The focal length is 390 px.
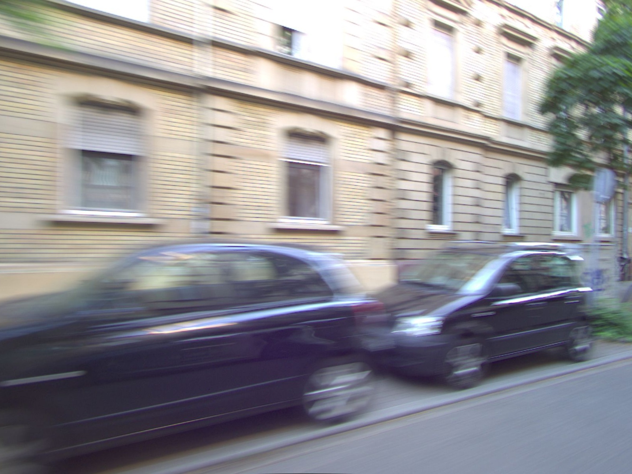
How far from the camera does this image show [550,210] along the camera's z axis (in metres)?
13.8

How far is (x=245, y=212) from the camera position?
7863 mm

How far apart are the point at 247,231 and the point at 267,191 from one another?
0.91m

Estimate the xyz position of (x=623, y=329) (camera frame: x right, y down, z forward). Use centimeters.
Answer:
(519, 150, 666)

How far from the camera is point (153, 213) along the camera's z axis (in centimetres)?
713

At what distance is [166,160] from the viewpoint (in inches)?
285

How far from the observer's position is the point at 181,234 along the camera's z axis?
7.35 m

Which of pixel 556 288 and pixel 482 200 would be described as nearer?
pixel 556 288

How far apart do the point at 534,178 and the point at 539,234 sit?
1.83 meters

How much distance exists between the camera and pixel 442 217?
11.2 m

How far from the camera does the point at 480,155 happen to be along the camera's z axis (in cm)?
1178

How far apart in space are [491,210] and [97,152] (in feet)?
34.7

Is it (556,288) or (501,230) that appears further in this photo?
(501,230)

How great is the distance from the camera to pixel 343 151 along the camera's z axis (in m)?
9.09

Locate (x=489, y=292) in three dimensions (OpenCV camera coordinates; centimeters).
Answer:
(196, 60, 443)

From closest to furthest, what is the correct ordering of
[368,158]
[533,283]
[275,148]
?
[533,283]
[275,148]
[368,158]

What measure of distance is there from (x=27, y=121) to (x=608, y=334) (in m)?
10.1

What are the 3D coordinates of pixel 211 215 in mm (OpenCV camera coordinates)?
(-2023, -398, 7461)

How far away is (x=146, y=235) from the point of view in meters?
7.08

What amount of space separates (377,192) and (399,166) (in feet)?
3.21

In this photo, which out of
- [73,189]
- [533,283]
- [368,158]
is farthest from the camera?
[368,158]

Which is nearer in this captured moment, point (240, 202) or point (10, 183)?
point (10, 183)

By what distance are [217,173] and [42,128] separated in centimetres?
290
